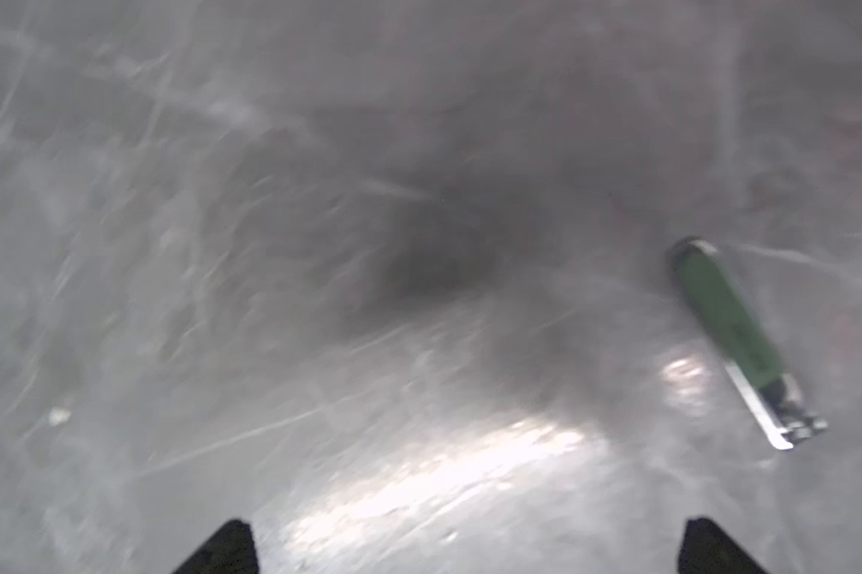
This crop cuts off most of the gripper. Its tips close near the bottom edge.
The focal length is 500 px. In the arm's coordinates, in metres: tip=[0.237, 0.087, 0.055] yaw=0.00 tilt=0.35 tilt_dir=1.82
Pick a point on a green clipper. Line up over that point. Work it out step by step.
Green clipper: pixel (739, 341)
Going straight down, the gripper lands at: (458, 428)
Error right in the image ~ 0.077 m
Error up in the image ~ 0.026 m
Image right, in the arm's axes = (cos(yaw), sin(yaw)) = (cos(0.00), sin(0.00)) = (1.000, 0.000)
Image up, in the arm's axes = (-sin(yaw), cos(yaw)) = (0.000, 1.000)
Move = error right * image right + error up * image up = 0.077 * (1.000, 0.000) + 0.026 * (0.000, 1.000) = (0.077, 0.026) m
Target = tip + move = (0.237, 0.087) + (0.077, 0.026) = (0.314, 0.113) m
Distance to move = sqrt(0.077**2 + 0.026**2) = 0.081 m
Already lined up (within 0.02 m)? 0.081 >= 0.02, so no
